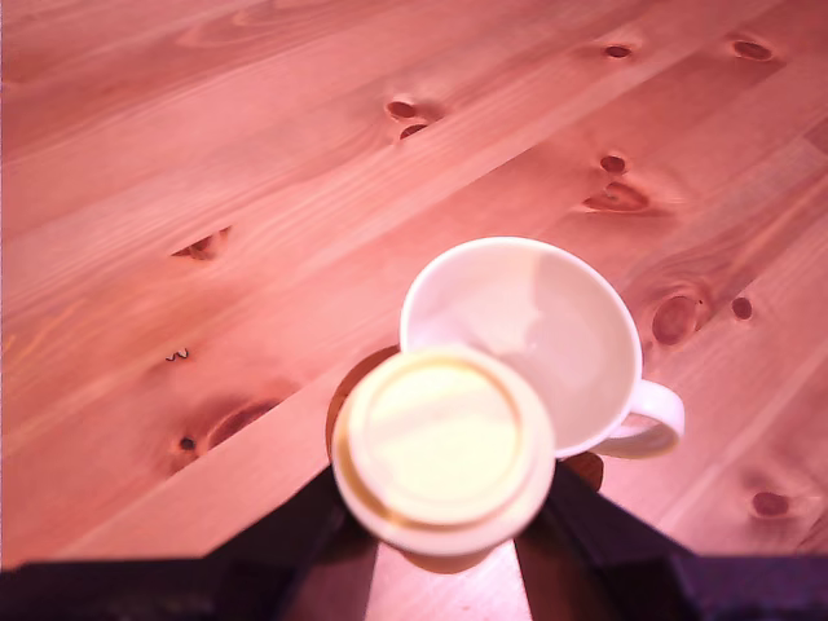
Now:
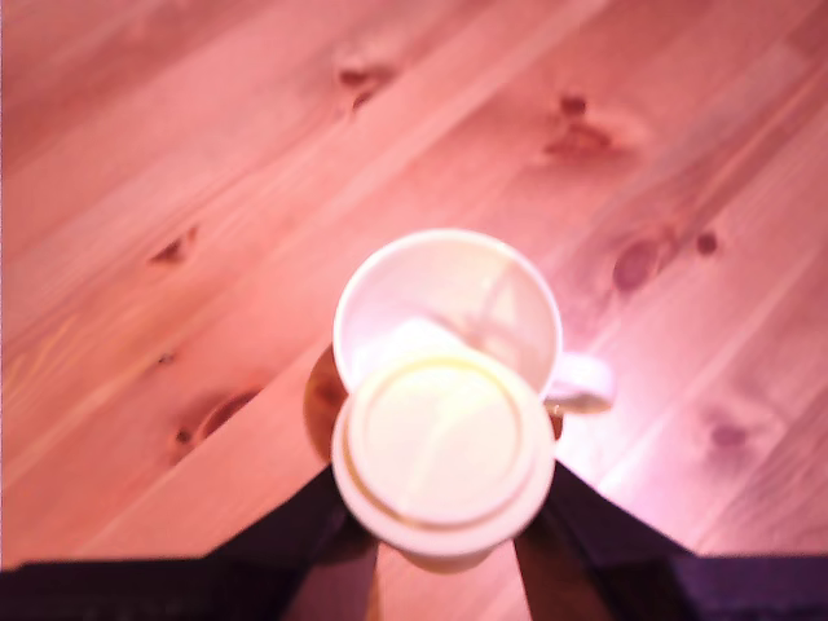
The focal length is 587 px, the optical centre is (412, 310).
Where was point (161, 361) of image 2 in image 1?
[173, 358]
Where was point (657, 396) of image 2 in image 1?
[699, 453]
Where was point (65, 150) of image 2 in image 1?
[100, 135]
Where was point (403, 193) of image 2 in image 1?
[445, 222]
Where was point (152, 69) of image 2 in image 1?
[201, 73]
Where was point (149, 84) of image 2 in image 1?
[197, 87]
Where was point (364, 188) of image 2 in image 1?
[406, 212]
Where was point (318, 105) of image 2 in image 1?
[366, 130]
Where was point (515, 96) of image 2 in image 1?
[558, 149]
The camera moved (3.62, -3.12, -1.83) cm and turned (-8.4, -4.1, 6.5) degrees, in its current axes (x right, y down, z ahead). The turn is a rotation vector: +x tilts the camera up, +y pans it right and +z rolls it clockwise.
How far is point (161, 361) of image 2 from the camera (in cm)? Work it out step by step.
In image 1: (173, 358)
Lens distortion: small
Without the rotation = (173, 358) rotated by (8.4, 4.1, -6.5) degrees = (223, 295)
Shift in y = 295 - 361 = -66 px
Pixels from centre = 295 - 310 = -15 px
Depth = (focal length × move down - pixels from centre × move ahead) / shift = (587 × (-3.12) - (-15) × (-1.83)) / (-66) = (-1831.44 - 27.45) / (-66) = -1858.89 / (-66) = 28.2 cm
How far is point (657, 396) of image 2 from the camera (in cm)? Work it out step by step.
In image 1: (699, 453)
Lens distortion: small
Without the rotation = (699, 453) rotated by (8.4, 4.1, -6.5) degrees = (756, 332)
Shift in x = 756 - 657 = 99 px
Pixels from centre = 756 - 412 = 344 px
Depth = (focal length × move right - pixels from centre × move ahead) / shift = (587 × 3.62 - 344 × (-1.83)) / 99 = (2124.94 - (-629.52)) / 99 = 2754.46 / 99 = 27.8 cm
